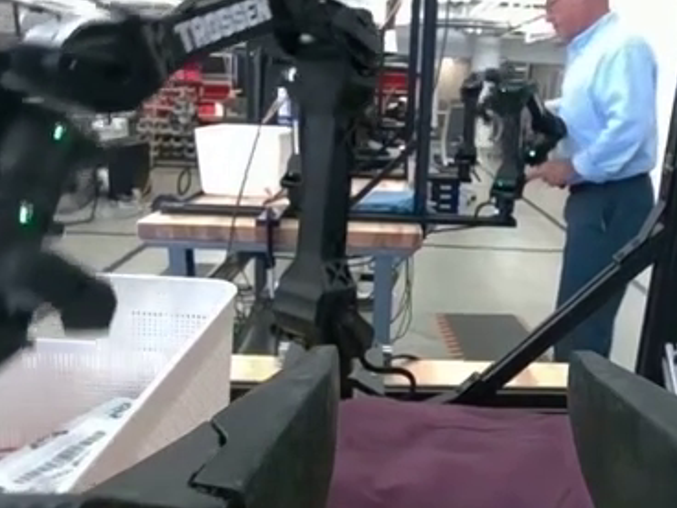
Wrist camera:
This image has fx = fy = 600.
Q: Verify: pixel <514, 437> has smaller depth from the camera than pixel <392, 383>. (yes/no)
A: yes
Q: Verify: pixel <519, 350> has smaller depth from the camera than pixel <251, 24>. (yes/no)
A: no
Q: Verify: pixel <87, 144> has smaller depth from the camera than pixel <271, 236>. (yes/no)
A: yes
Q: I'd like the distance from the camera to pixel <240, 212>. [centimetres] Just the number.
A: 180.6
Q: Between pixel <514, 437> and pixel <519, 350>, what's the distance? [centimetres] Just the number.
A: 12.1
